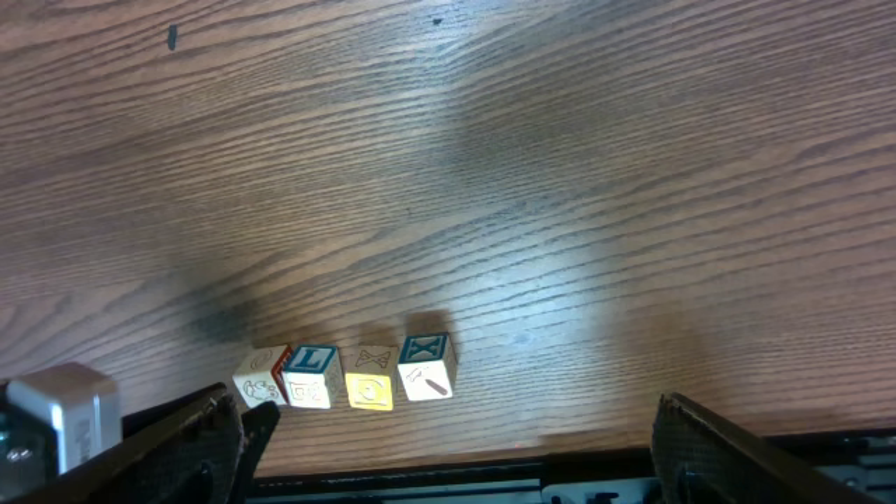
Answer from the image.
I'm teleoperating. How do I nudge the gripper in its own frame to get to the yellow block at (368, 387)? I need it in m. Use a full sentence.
In the tool frame, the offset from the fingertips to the yellow block at (368, 387) is 0.050 m to the left, 0.132 m down and 0.159 m forward.
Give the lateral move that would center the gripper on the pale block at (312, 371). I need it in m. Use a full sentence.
I need to move sideways to line up with the pale block at (312, 371), and the move is 0.087 m to the left.
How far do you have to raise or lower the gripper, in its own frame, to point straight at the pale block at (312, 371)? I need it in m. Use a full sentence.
The TCP, moving up or down in the gripper frame to center on the pale block at (312, 371), needs to go 0.125 m down.
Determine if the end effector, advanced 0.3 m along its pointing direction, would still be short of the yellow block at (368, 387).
no
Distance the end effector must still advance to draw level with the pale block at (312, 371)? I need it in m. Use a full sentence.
In the pointing direction, the distance still to close between the jaws and the pale block at (312, 371) is 0.166 m.
